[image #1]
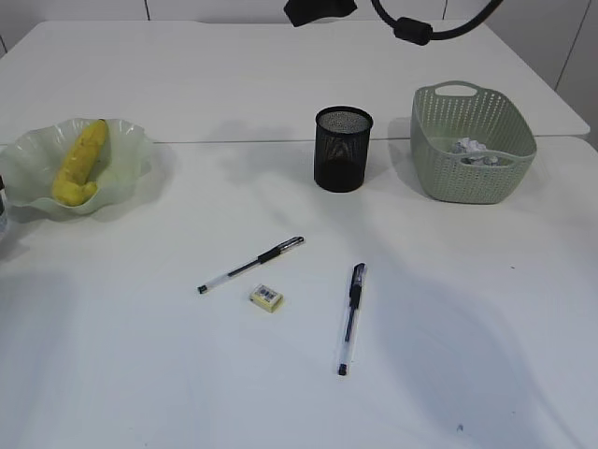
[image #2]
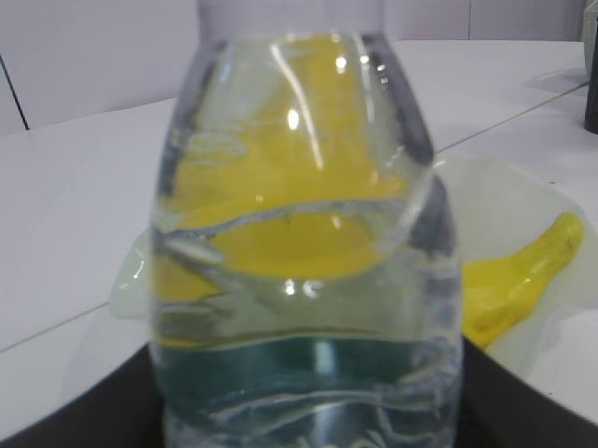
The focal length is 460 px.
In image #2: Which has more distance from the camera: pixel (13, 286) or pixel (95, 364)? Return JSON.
{"value": "pixel (13, 286)"}
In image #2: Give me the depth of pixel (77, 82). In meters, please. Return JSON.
{"value_m": 0.803}
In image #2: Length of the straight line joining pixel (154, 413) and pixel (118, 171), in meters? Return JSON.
{"value_m": 0.371}
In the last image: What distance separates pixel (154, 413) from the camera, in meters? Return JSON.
{"value_m": 0.072}
